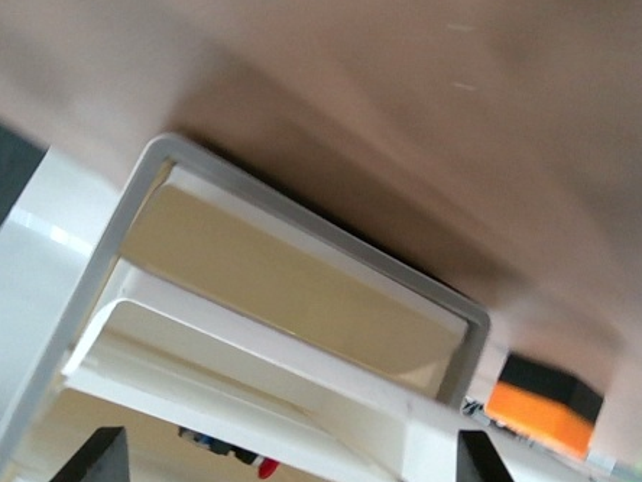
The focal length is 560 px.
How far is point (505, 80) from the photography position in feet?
0.50

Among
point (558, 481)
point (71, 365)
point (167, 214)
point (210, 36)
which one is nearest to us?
point (210, 36)

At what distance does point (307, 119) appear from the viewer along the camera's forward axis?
24.3cm

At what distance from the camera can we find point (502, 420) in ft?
1.80

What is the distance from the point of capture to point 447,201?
25.6 centimetres

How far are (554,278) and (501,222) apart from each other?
6.2cm

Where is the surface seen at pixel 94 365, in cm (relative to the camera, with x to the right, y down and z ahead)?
(-13.1, 7.2, 32.3)

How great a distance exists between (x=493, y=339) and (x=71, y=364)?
0.37m

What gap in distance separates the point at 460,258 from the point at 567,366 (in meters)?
0.23

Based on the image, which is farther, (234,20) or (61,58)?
(61,58)

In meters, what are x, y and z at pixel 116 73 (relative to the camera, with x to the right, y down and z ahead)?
(-0.111, -0.091, 0.306)

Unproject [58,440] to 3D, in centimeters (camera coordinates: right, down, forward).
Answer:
(-16.1, 12.3, 34.2)

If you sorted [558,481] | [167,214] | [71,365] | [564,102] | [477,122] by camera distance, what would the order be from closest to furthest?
[564,102], [477,122], [558,481], [71,365], [167,214]

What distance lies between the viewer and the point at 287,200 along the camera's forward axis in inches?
14.36

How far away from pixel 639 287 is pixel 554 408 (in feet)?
1.01

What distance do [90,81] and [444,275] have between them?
0.26m

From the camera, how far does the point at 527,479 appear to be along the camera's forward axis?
275mm

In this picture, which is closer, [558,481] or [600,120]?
[600,120]

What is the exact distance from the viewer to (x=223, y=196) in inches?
13.97

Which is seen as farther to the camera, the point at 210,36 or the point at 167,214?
the point at 167,214

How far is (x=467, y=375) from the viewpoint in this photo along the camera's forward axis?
16.65 inches

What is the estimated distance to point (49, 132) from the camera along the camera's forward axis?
58.8 cm

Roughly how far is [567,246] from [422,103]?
10.2 centimetres
